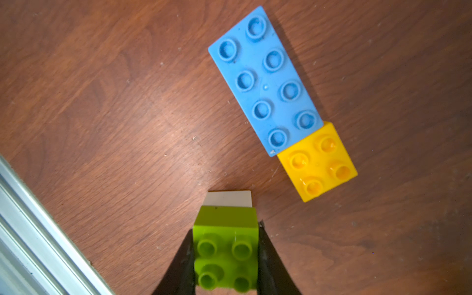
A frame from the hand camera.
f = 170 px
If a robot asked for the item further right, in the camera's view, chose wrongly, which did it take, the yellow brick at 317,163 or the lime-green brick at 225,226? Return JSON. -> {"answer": "the lime-green brick"}
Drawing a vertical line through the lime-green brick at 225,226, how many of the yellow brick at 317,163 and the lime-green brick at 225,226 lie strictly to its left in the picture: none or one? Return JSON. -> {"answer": "none"}
